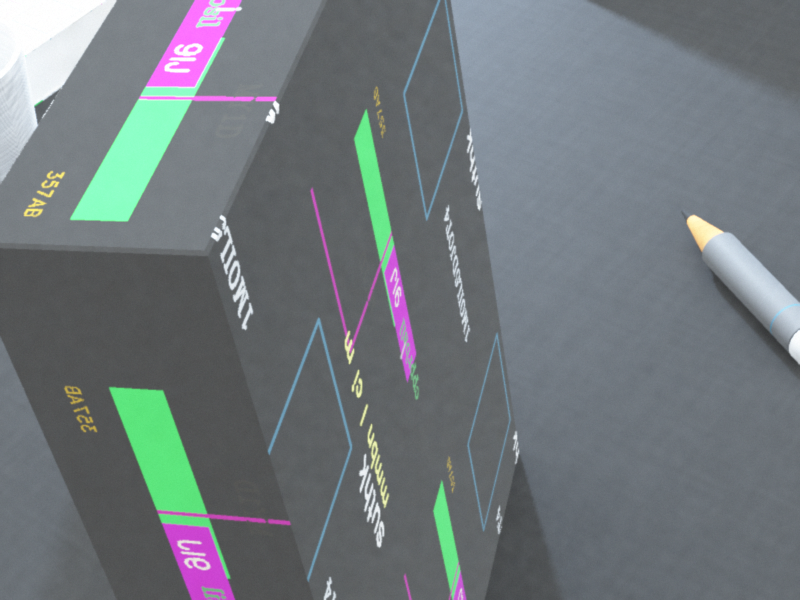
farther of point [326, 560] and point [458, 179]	Point [458, 179].
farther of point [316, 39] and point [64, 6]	Point [64, 6].
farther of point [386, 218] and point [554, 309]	Point [554, 309].
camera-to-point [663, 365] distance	66.6 centimetres.
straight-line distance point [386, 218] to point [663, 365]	25.5 centimetres.
